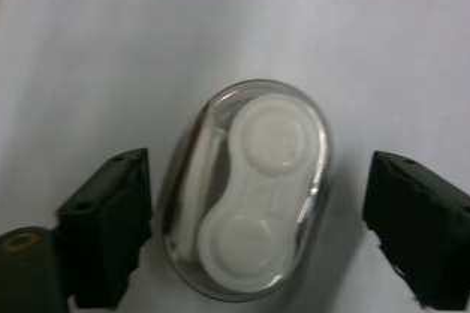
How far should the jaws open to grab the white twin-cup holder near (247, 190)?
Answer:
Approximately 3.9 centimeters.
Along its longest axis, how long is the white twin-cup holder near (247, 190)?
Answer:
Estimated 6.3 centimeters.
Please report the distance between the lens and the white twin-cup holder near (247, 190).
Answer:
The white twin-cup holder near (247, 190) sits about 9.0 centimeters away.
